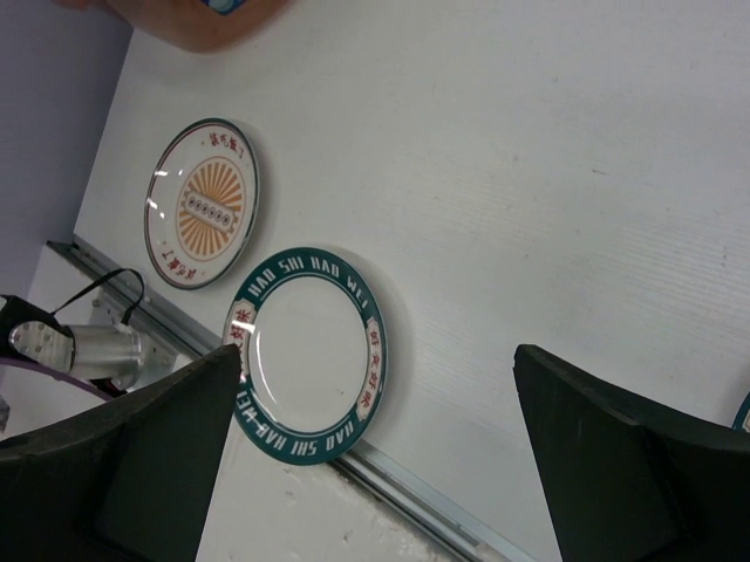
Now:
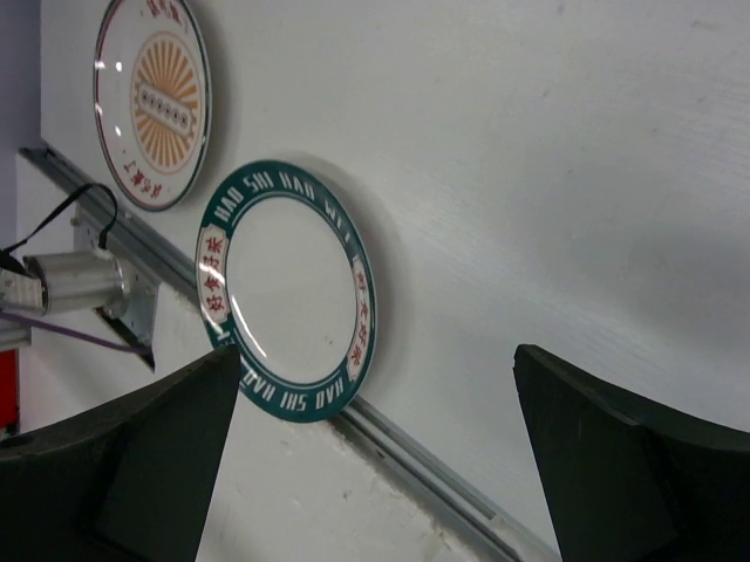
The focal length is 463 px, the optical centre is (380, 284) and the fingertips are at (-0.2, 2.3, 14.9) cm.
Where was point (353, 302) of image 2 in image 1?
[365, 356]
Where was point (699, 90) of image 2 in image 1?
[600, 207]
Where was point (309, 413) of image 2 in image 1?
[320, 455]
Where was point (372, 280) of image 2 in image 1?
[384, 335]
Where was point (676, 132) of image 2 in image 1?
[590, 231]
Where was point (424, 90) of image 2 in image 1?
[427, 203]
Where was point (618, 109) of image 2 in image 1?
[554, 217]
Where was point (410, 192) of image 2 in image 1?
[416, 272]
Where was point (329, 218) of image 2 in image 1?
[350, 291]
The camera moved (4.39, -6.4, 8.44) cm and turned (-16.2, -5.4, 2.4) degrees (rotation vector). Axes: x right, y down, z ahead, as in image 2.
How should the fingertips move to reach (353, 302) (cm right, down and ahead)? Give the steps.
Same point in image 1: (365, 356)
Lens distortion: small
Corrected for the turn = (365, 356) rotated by (16.2, 5.4, -2.4) degrees = (409, 224)
Parallax in y = 224 - 302 = -78 px
Pixels from centre = 224 - 284 = -60 px
Depth = (focal length · move down - pixels from centre · move ahead) / parallax = (463 · (-6.4) - (-60) · 8.44) / (-78) = (-2963.2 - (-506.4)) / (-78) = -2456.8 / (-78) = 31.5 cm
Right of the camera = (x - centre x) · depth / focal length = (353 - 380) · 31.5 / 463 = -1.8 cm
Down from the camera = (y - centre y) · depth / focal length = (302 - 284) · 31.5 / 463 = 1.2 cm
From the fingertips = (right, down, depth) - fingertips = (-1.8, 1.2, 31.5) - (-0.2, 2.3, 14.9) = (-1.6, -1.1, 16.6) cm
Would the fingertips close on that exact spot? no
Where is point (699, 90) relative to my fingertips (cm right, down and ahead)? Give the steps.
Same point in image 1: (600, 207)
Lens distortion: small
Corrected for the turn = (600, 207) rotated by (16.2, 5.4, -2.4) degrees = (675, 41)
Parallax in y = 41 - 90 = -49 px
Pixels from centre = 41 - 284 = -243 px
Depth = (focal length · move down - pixels from centre · move ahead) / parallax = (463 · (-6.4) - (-243) · 8.44) / (-49) = (-2963.2 - (-2050.92)) / (-49) = -912.28 / (-49) = 18.6 cm
Right of the camera ≈ 13.0 cm
Down from the camera ≈ -7.9 cm
From the fingertips = (right, down, depth) - fingertips = (13.0, -7.9, 18.6) - (-0.2, 2.3, 14.9) = (13.2, -10.2, 3.7) cm
Would the fingertips close on that exact spot? no
